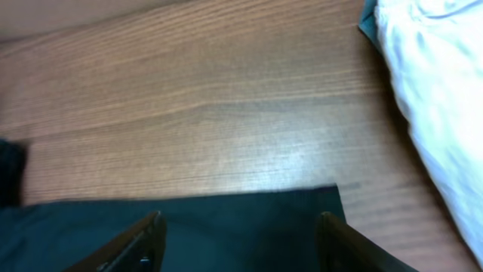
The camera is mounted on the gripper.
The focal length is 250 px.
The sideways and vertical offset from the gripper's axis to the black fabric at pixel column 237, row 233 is 0.3 centimetres to the left and 11.7 centimetres down.
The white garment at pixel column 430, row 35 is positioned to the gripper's right.
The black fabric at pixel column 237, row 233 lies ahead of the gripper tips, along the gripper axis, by 10.8 centimetres.
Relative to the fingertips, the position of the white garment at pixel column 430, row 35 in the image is higher.
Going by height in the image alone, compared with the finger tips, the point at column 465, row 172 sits higher.
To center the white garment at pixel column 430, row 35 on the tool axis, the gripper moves 12.7 centimetres to the right and 6.5 centimetres up.
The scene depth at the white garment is 16.2 centimetres.
